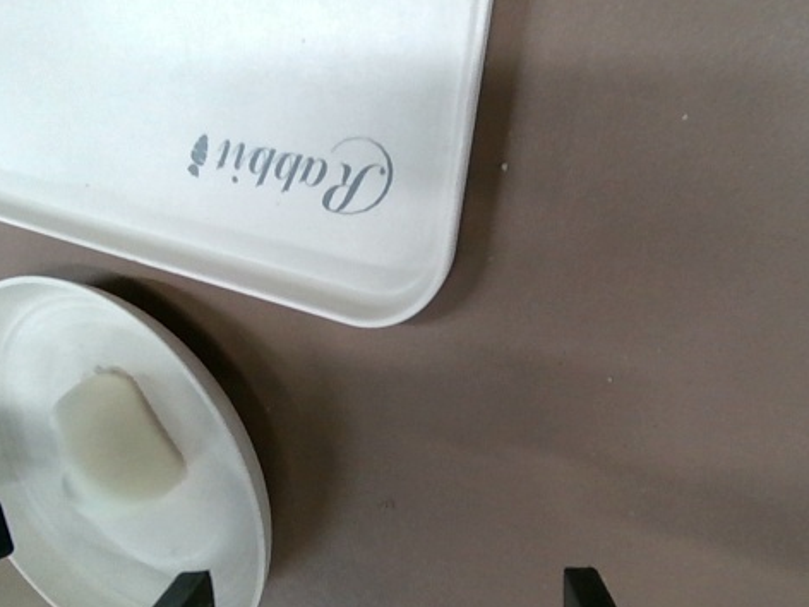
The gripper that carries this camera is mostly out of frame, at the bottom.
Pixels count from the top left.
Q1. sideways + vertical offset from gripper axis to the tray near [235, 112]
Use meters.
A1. 0.061 m left; 0.135 m up.

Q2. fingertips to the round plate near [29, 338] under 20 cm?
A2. No.

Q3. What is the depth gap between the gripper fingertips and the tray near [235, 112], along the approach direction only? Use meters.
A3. About 0.096 m.

